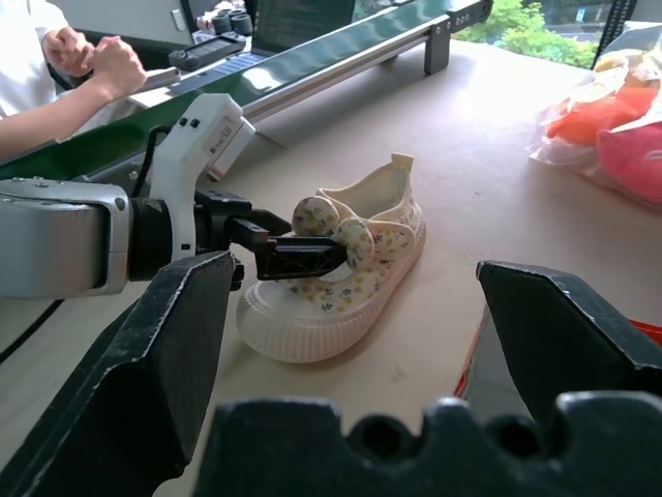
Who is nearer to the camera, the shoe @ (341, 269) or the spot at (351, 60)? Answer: I'd say the shoe @ (341, 269).
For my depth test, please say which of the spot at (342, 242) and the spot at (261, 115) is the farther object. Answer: It's the spot at (261, 115).
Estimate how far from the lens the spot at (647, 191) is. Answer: 30.2 cm or so.
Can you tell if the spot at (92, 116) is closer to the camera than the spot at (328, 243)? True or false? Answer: False.
